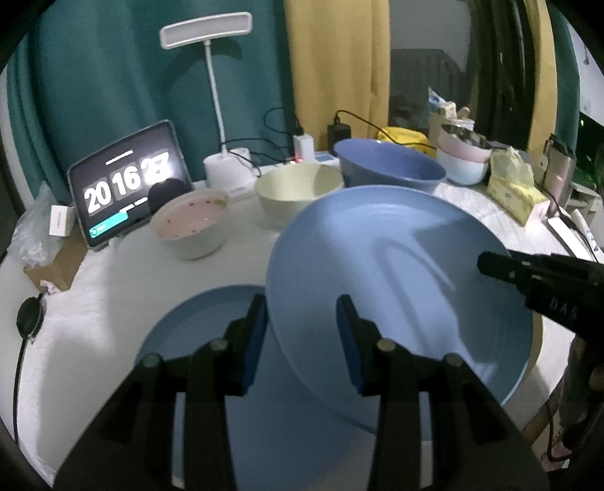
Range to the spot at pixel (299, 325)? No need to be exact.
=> 12 cm
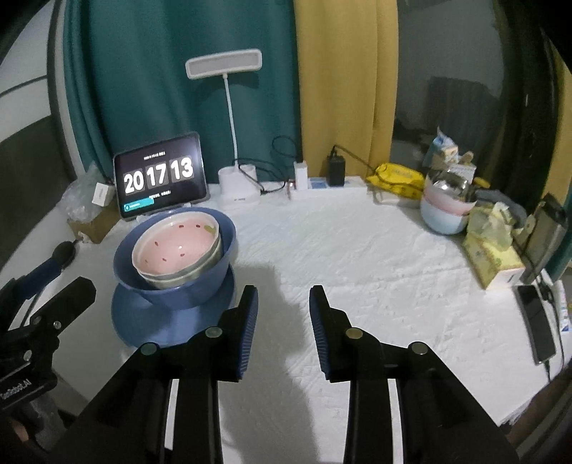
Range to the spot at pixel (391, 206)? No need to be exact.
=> 46 cm
